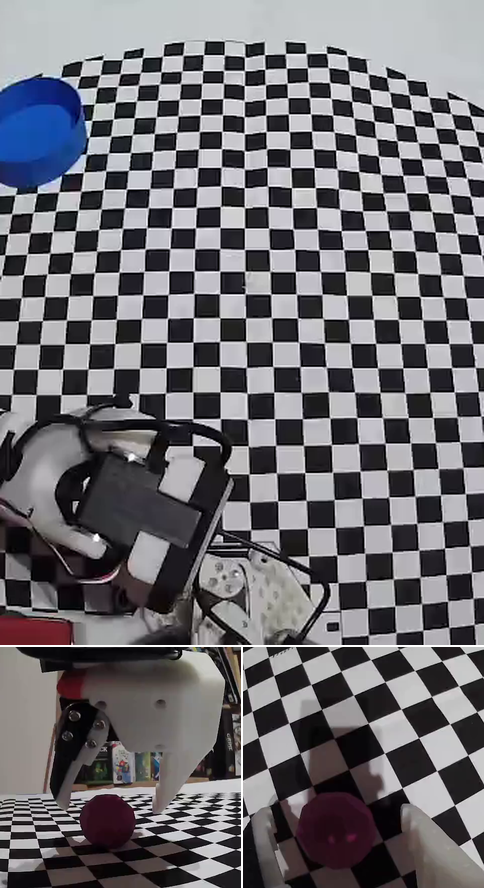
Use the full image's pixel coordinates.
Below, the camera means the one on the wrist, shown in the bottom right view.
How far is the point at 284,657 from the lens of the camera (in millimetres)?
169

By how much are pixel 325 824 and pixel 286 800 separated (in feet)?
0.140

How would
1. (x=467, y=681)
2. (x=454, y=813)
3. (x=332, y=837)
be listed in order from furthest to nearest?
(x=467, y=681) > (x=454, y=813) > (x=332, y=837)

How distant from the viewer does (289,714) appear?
6.09 inches

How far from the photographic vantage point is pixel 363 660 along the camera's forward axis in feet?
0.534

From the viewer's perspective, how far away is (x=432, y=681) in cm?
15.5

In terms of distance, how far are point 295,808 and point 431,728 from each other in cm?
8.4

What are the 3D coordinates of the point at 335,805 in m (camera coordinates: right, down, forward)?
(-0.011, 0.015, 0.109)

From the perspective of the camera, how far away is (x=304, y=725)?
15.2 cm

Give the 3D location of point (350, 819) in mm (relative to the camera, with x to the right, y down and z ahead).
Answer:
(-5, 20, 107)

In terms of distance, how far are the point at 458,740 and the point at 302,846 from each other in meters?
0.097

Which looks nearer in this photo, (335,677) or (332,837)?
(332,837)

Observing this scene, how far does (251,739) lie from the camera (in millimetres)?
151

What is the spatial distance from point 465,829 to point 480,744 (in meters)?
0.048

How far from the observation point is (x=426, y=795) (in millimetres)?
136

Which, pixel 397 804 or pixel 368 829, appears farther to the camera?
pixel 397 804

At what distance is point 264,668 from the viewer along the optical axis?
0.168m
